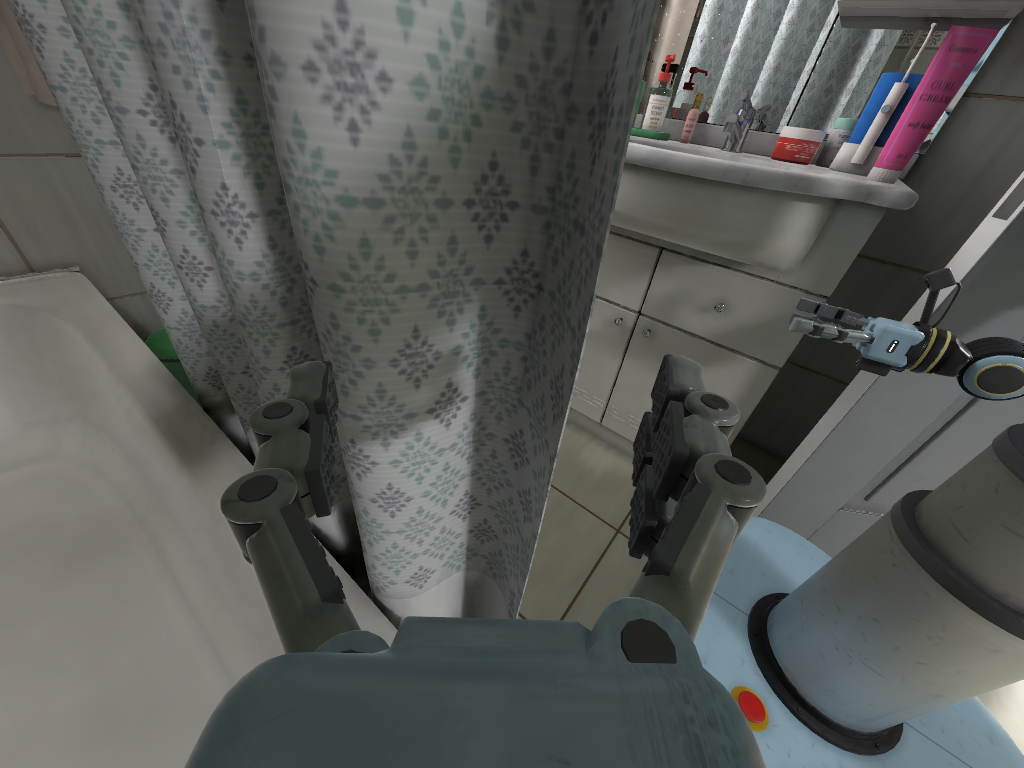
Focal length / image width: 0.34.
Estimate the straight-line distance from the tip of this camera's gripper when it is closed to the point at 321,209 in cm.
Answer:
13.6

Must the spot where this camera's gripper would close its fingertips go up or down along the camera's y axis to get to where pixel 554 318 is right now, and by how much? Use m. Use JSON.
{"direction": "up", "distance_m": 0.046}

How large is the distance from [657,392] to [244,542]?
0.13 meters

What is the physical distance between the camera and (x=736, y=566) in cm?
67.3

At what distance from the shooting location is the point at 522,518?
0.36 m

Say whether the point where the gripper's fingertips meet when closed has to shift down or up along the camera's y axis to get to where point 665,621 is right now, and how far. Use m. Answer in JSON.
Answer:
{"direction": "down", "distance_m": 0.032}

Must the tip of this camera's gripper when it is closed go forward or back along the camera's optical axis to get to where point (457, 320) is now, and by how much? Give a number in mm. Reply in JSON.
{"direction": "forward", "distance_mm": 111}

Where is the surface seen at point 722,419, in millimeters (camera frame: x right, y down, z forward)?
(58, 10, 105)

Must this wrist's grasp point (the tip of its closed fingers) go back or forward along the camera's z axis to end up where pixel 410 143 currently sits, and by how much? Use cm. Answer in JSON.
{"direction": "forward", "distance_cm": 3.8}

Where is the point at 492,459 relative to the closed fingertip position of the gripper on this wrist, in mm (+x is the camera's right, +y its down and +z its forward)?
(-12, 69, 215)

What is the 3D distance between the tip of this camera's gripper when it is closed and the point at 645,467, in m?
0.06

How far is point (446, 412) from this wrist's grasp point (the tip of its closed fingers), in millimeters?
161

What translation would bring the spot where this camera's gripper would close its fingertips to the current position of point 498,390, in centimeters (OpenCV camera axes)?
(-0.5, 0.2, 17.0)

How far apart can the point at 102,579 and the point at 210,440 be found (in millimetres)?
439

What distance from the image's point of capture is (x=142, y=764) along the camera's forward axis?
0.53 meters

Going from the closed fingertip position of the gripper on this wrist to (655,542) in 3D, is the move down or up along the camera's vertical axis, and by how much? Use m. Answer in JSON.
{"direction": "down", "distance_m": 0.043}

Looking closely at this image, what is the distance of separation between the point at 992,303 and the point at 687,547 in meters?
0.86

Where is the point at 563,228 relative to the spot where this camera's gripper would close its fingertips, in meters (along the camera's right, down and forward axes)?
(0.037, -0.096, 0.080)

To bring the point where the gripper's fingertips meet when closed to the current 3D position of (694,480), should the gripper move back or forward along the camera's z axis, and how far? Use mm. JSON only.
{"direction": "back", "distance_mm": 57}

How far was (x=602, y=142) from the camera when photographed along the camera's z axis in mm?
176
